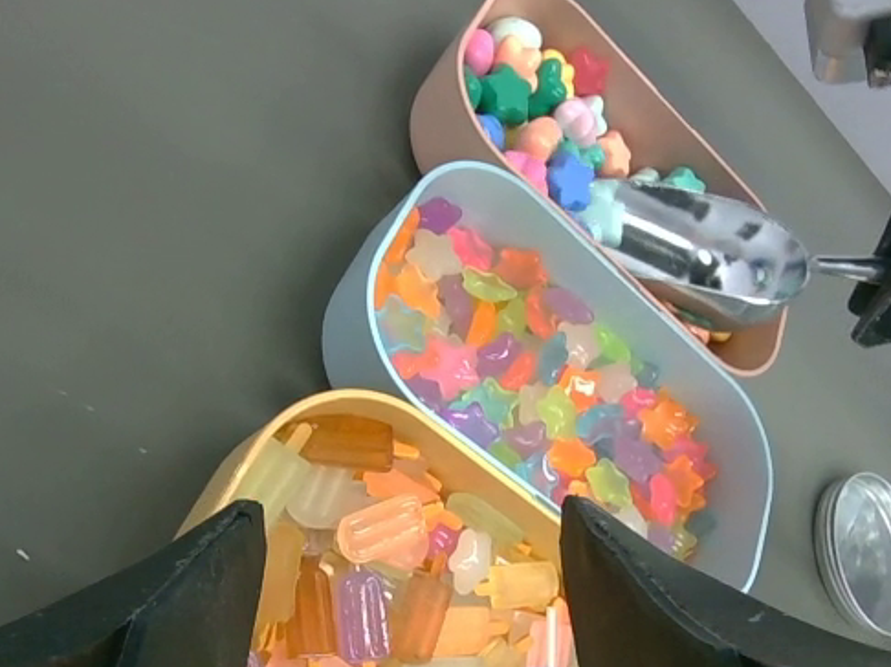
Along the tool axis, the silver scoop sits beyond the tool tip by 167 millimeters.
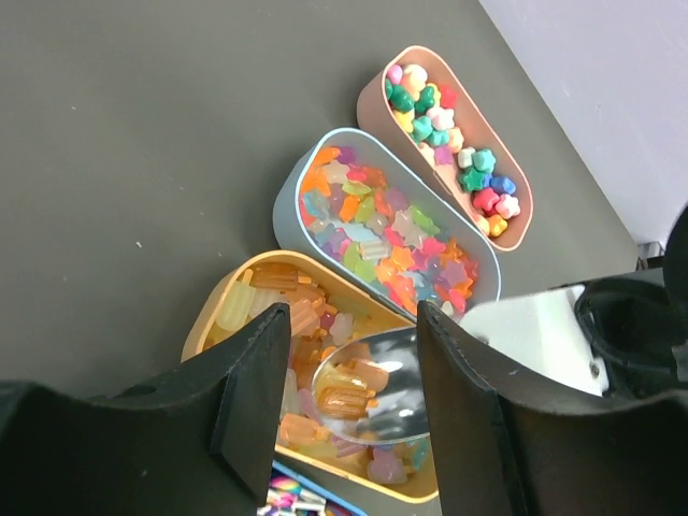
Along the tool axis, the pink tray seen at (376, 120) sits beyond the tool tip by 211 millimeters.
